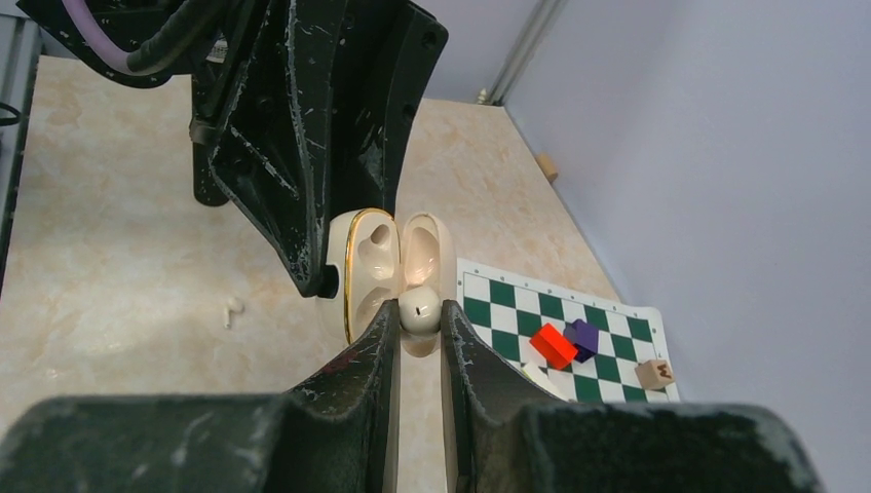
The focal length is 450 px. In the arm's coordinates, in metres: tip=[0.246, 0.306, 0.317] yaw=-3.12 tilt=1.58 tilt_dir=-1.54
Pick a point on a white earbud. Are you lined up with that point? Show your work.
White earbud: pixel (419, 306)
Where the gripper would land if lowered straight down: (423, 310)
Error right in the picture ≈ -0.004 m
Error up in the picture ≈ -0.004 m
Picture right, in the arm's axes = (cos(yaw), sin(yaw)) = (cos(-3.12), sin(-3.12)) = (-1.000, -0.022)
Picture up, in the arm's axes = (-sin(yaw), cos(yaw)) = (0.022, -1.000)
Move = error right × picture right + error up × picture up = -0.004 × (-1.000, -0.022) + (-0.004) × (0.022, -1.000) = (0.004, 0.004) m
New position = tip + move = (0.246, 0.306) + (0.004, 0.004) = (0.250, 0.310) m
Distance to move = √(0.004² + 0.004²) = 0.006 m
Lined up (within 0.02 m)? 0.006 < 0.02, so yes
